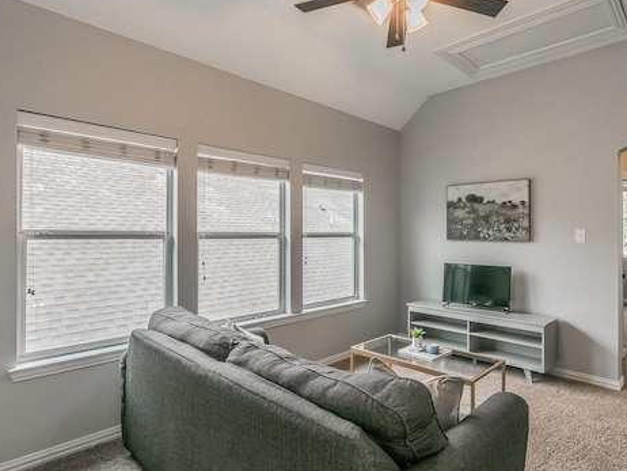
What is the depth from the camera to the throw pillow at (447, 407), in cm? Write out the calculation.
Edges: (445, 375), (445, 431)
Real size across the line of sight ≈ 22.0 cm
Size in the image = 431 − 375 = 56 px
Focal length ≈ 390 px
Distance from the camera = focal length × real size ÷ size in the image = 390 × 22.0 ÷ 56 = 153.2 cm
